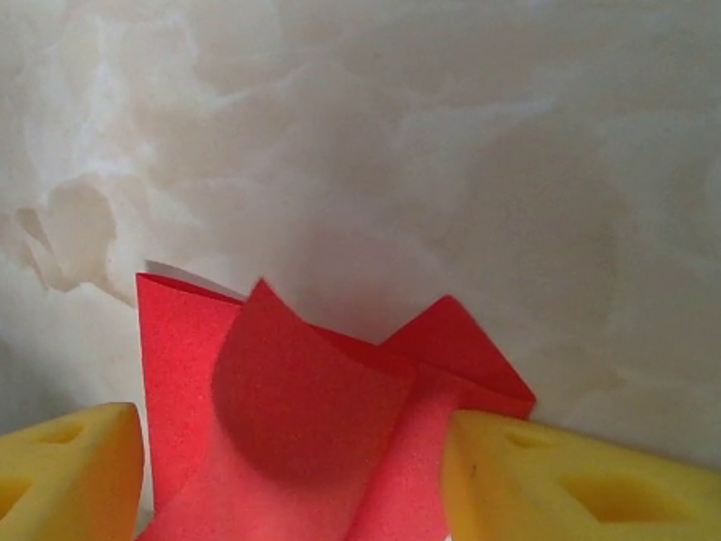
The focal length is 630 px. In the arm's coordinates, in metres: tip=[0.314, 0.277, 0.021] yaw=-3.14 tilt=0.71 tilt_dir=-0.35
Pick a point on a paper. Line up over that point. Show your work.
Paper: at (295, 434)
Spot straight below the gripper: (338, 411)
Error right in the image ≈ -0.009 m
Error up in the image ≈ -0.008 m
Image right, in the arm's axes = (cos(yaw), sin(yaw)) = (cos(-3.14), sin(-3.14)) = (-1.000, -0.002)
Image up, in the arm's axes = (-sin(yaw), cos(yaw)) = (0.002, -1.000)
Move = error right × image right + error up × image up = -0.009 × (-1.000, -0.002) + (-0.008) × (0.002, -1.000) = (0.009, 0.008) m
New position = tip + move = (0.314, 0.277) + (0.009, 0.008) = (0.323, 0.285) m
Length of the move = √(0.009² + 0.008²) = 0.012 m
Lined up before the move (within 0.02 m)? 0.012 < 0.02, so yes
